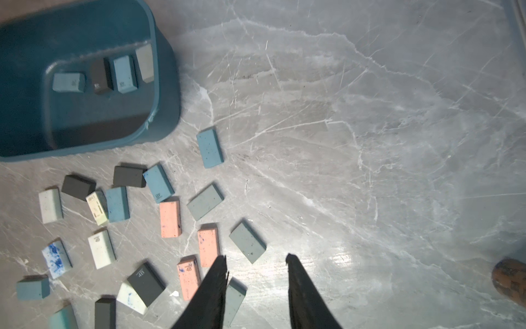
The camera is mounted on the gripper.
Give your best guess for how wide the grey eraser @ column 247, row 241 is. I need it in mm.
29

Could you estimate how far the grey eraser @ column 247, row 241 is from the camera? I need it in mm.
235

